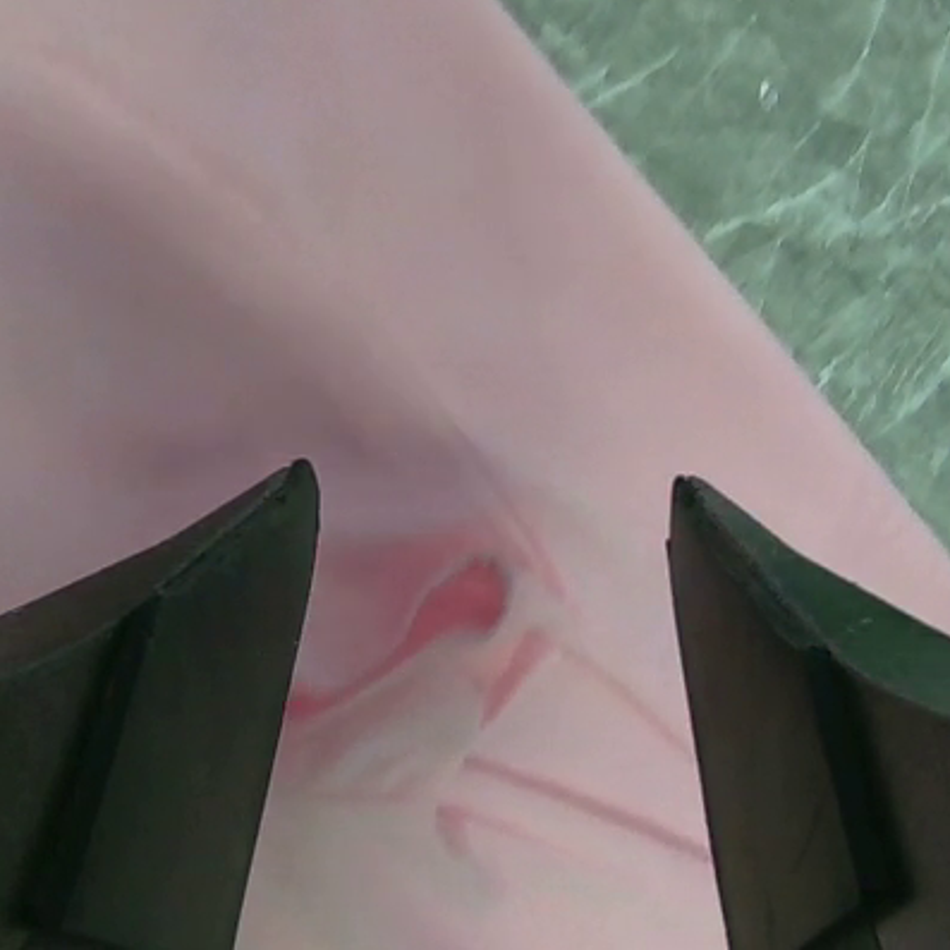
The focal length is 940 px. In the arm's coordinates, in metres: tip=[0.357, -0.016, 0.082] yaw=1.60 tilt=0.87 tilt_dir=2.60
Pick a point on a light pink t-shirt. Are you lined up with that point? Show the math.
Light pink t-shirt: at (178, 183)
Going straight down, the gripper lands at: (334, 413)
Gap right in the picture: about -0.032 m
Gap up in the picture: about 0.049 m
Picture right, in the arm's axes = (cos(yaw), sin(yaw)) = (cos(1.60), sin(1.60)) = (-0.029, 1.000)
Picture up, in the arm's axes = (-sin(yaw), cos(yaw)) = (-1.000, -0.029)
Move = gap right * picture right + gap up * picture up = -0.032 * (-0.029, 1.000) + 0.049 * (-1.000, -0.029) = (-0.048, -0.033) m
Goal = tip + move = (0.357, -0.016) + (-0.048, -0.033) = (0.309, -0.049) m
Length of the move = sqrt((-0.048)^2 + (-0.033)^2) = 0.058 m
Lined up (within 0.02 m)? 0.058 >= 0.02, so no
